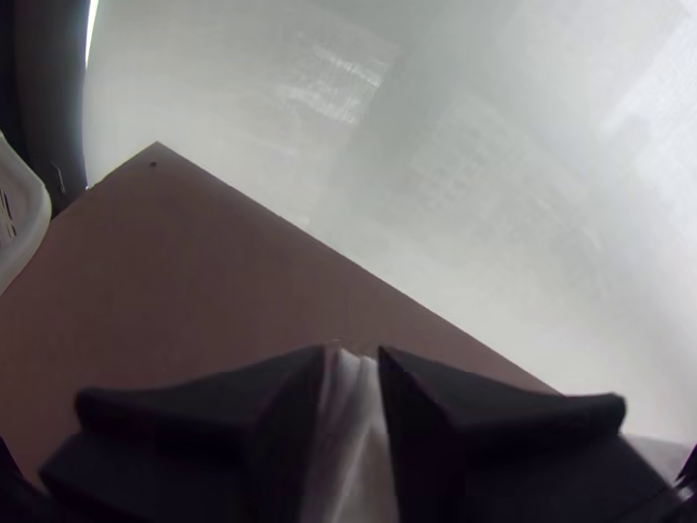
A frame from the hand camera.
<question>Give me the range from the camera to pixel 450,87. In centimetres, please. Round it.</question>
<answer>27</answer>
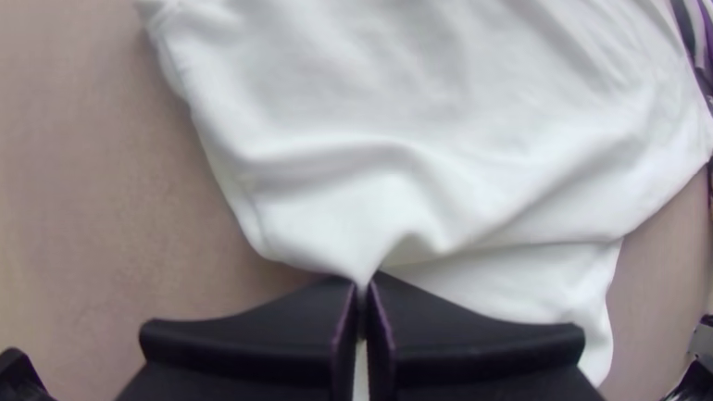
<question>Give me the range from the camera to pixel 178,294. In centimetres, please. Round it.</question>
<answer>12</answer>
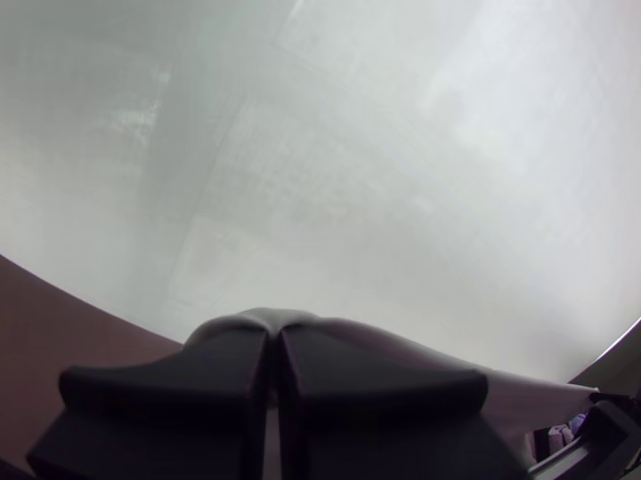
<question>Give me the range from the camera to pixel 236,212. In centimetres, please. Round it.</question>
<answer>28</answer>
